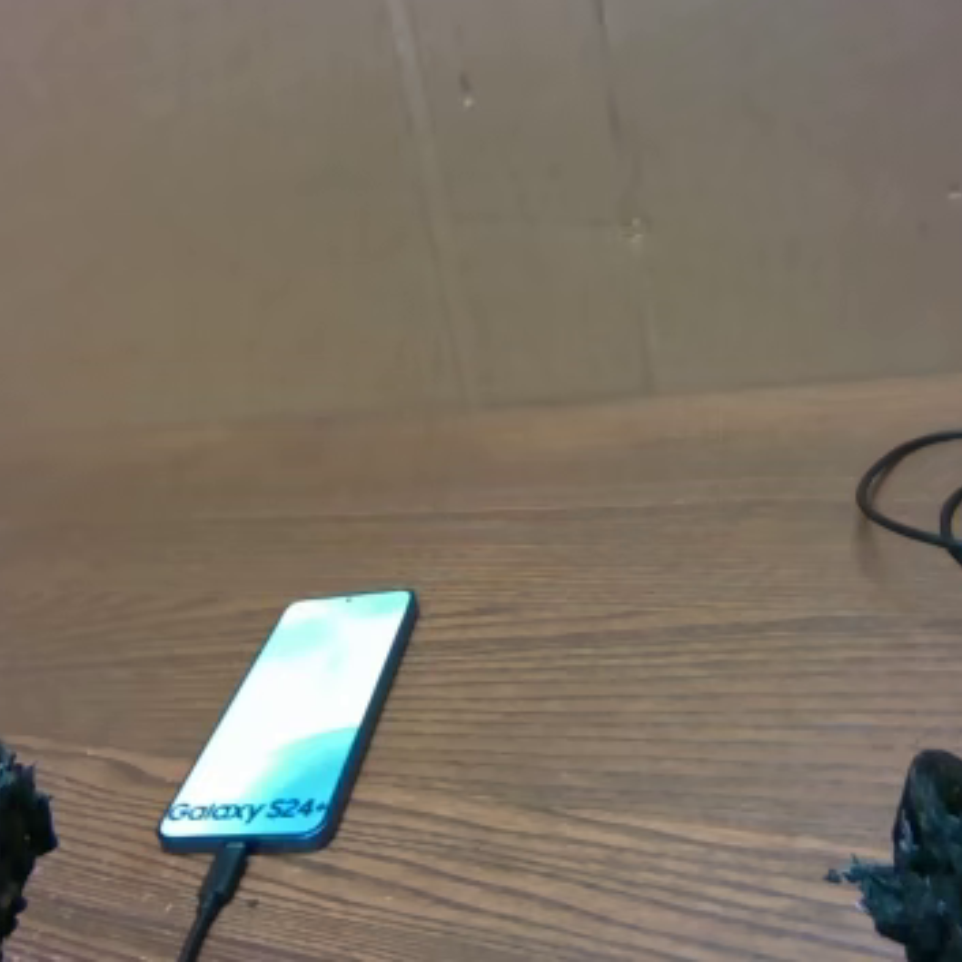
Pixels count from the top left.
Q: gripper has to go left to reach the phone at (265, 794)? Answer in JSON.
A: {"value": true}
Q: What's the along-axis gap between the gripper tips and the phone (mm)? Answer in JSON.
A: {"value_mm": 193}
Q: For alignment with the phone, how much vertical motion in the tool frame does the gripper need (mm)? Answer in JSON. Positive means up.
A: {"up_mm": -193}
